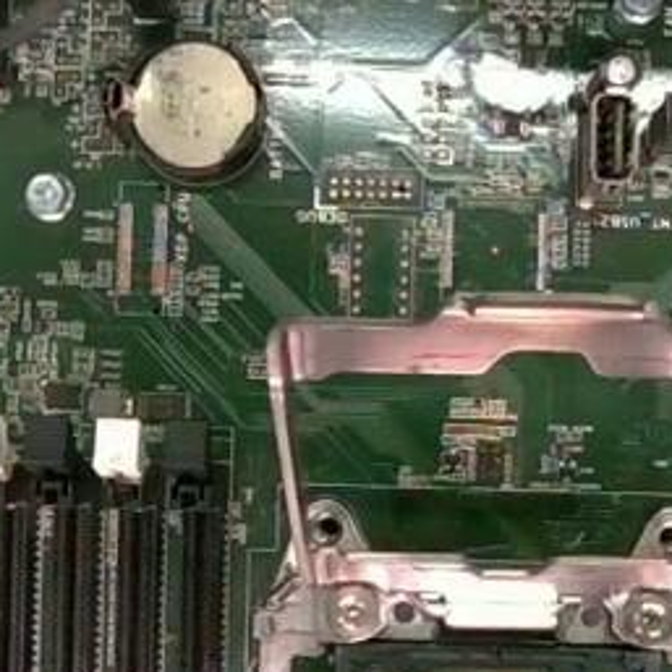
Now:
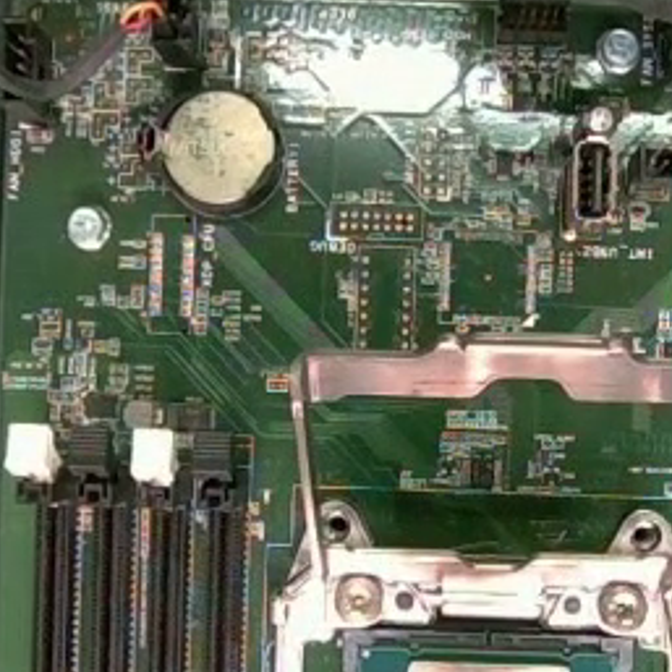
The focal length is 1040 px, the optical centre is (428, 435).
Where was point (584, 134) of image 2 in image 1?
[602, 87]
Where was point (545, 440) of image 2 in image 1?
[559, 431]
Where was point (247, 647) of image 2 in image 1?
[227, 664]
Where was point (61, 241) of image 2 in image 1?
[18, 212]
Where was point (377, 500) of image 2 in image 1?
[373, 500]
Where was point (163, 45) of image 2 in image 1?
out of view
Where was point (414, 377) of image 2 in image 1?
[415, 350]
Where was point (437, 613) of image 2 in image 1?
[441, 625]
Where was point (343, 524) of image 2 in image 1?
[335, 526]
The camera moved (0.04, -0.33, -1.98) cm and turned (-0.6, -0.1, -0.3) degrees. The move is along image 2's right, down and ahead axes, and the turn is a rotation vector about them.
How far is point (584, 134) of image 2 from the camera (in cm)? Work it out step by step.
Same point in image 1: (602, 87)
Lens distortion: small
With the camera's turn undone = (602, 87) rotated by (0.6, 0.1, 0.3) degrees = (606, 76)
Shift in y = 76 - 134 = -58 px
Pixels from centre = 76 - 435 = -359 px
Depth = (focal length * move down - pixels from centre * move ahead) / shift = (1040 * (-0.33) - (-359) * (-1.98)) / (-58) = (-343.2 - 710.82) / (-58) = -1054.02 / (-58) = 18.2 cm
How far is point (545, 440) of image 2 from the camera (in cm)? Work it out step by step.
Same point in image 1: (559, 431)
Lens distortion: small
With the camera's turn undone = (559, 431) rotated by (0.6, 0.1, 0.3) degrees = (561, 421)
Shift in y = 421 - 440 = -19 px
Pixels from centre = 421 - 435 = -14 px
Depth = (focal length * move down - pixels from centre * move ahead) / shift = (1040 * (-0.33) - (-14) * (-1.98)) / (-19) = (-343.2 - 27.72) / (-19) = -370.92 / (-19) = 19.5 cm
